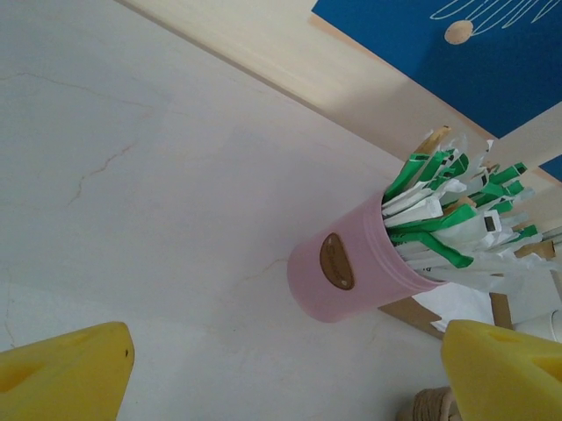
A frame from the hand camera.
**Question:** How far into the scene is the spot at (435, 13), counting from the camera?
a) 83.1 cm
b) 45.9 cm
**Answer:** b) 45.9 cm

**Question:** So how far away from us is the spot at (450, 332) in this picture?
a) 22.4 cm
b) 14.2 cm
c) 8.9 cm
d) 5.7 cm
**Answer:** c) 8.9 cm

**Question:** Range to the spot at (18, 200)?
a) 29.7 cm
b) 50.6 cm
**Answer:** a) 29.7 cm

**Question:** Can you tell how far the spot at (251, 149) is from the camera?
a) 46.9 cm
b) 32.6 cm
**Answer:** a) 46.9 cm

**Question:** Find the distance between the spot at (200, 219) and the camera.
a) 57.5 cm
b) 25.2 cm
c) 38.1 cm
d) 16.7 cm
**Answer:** c) 38.1 cm

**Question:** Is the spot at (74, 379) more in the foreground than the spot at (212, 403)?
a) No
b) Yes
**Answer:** b) Yes

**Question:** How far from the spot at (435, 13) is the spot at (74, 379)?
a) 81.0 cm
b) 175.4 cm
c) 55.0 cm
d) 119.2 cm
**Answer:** c) 55.0 cm

